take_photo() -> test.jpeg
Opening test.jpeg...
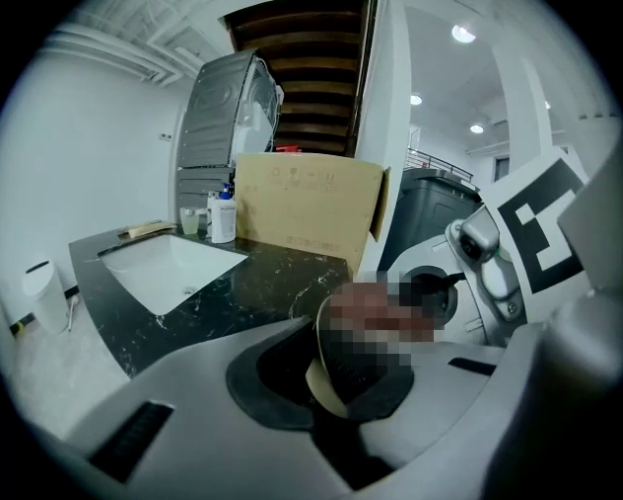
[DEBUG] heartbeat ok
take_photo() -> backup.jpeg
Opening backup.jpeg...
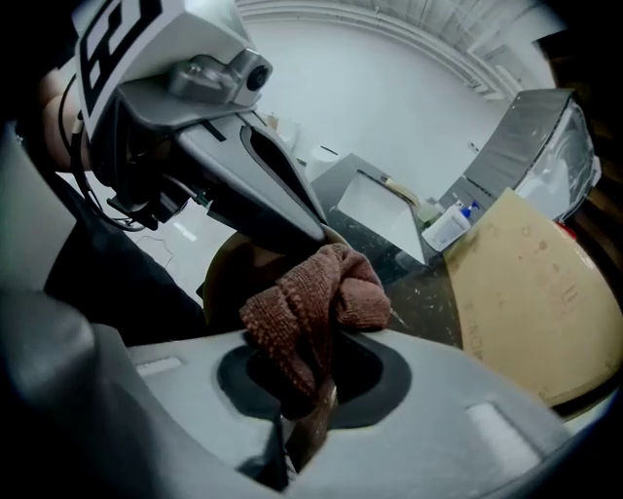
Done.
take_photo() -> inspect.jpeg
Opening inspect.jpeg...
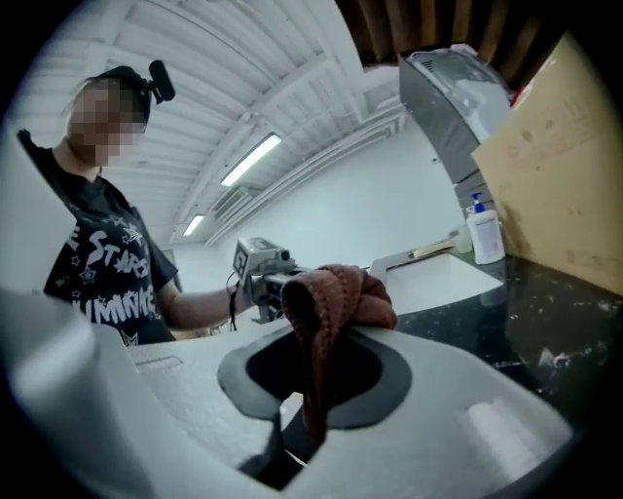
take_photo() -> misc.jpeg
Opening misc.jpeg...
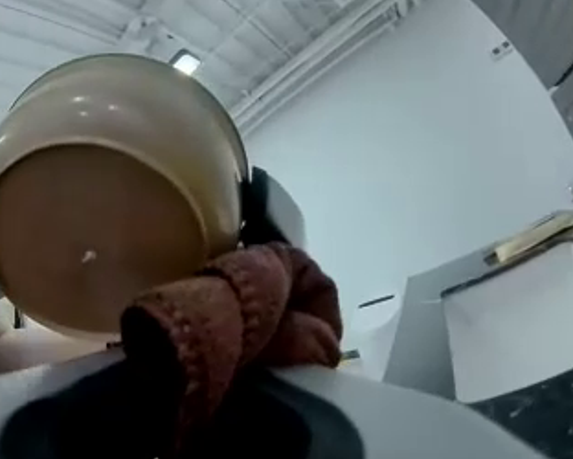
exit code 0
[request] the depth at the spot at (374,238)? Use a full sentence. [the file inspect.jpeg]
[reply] The spot at (374,238) sits 2433 mm from the camera.
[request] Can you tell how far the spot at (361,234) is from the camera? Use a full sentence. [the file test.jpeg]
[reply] The distance from the camera to the spot at (361,234) is 511 mm.
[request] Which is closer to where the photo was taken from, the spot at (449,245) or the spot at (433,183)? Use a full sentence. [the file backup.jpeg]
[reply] Of the spot at (449,245) and the spot at (433,183), the camera is closer to the spot at (449,245).
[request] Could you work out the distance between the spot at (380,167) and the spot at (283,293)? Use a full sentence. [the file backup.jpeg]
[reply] From the spot at (380,167) to the spot at (283,293) it is 2616 mm.
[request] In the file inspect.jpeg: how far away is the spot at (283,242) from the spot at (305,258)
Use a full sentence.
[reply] The vector from the spot at (305,258) to the spot at (283,242) has a length of 681 mm.
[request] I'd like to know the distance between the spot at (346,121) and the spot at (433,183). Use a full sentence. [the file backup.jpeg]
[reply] The spot at (346,121) and the spot at (433,183) are 1670 mm apart.
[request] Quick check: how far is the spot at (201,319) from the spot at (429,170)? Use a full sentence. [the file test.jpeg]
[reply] The vector from the spot at (201,319) to the spot at (429,170) has a length of 1074 mm.
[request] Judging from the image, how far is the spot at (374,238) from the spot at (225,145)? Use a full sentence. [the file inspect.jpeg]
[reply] A string stretched from the spot at (374,238) to the spot at (225,145) would measure 2661 mm.
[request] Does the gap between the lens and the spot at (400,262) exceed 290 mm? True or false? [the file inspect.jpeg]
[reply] true
